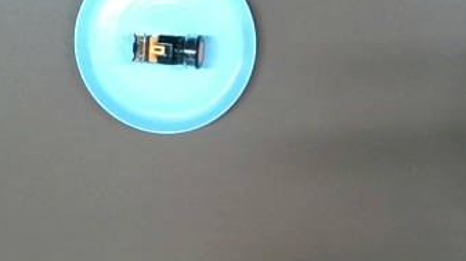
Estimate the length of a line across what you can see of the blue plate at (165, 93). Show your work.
Real size ≈ 18.3 cm
Edge pixels: (75, 42), (255, 42)
Size in the image = 255 - 75 = 180 px
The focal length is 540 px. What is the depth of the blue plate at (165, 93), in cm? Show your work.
Distance = focal length × real size / size in the image = 540 × 18.3 / 180 = 54.9 cm
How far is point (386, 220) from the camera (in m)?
0.592
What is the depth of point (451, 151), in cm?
57.9
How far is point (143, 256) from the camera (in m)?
0.599
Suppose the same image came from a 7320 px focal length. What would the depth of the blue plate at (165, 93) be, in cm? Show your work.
Distance = focal length × real size / size in the image = 7320 × 18.3 / 180 = 744.2 cm
